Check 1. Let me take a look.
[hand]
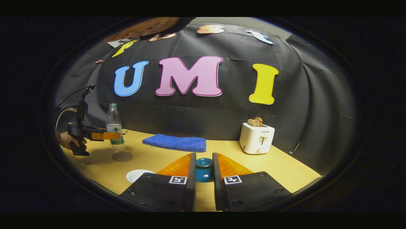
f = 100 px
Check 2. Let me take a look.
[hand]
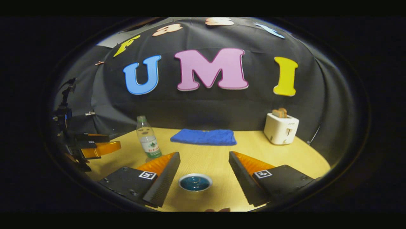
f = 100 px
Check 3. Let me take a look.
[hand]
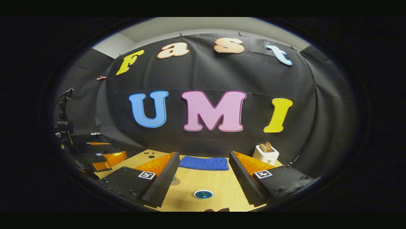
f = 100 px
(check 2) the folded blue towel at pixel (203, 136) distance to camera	22.3 in.
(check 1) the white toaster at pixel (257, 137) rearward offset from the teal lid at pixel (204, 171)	11.3 in.
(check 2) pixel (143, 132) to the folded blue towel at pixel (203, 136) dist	13.6 in.
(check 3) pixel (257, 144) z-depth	26.2 in.
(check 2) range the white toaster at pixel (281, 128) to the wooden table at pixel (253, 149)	6.9 in.
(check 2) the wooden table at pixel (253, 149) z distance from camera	16.5 in.
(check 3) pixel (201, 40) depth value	23.0 in.
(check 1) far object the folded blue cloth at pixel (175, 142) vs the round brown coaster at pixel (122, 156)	The folded blue cloth.
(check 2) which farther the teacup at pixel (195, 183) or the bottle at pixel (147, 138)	The bottle.
